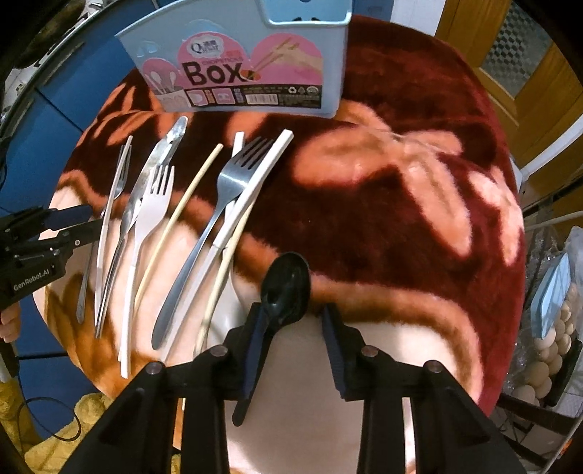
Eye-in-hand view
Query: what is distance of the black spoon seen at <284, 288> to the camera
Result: Its depth is about 111 mm.
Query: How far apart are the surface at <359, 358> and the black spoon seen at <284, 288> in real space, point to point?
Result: They're about 51 mm apart.
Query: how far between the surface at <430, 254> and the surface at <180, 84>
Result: I get 238 mm.
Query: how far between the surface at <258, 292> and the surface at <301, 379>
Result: About 58 mm apart.
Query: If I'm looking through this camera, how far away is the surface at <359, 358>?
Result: The camera is 75 mm from the surface at <359, 358>.
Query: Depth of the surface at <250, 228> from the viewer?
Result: It's roughly 137 mm from the lens.
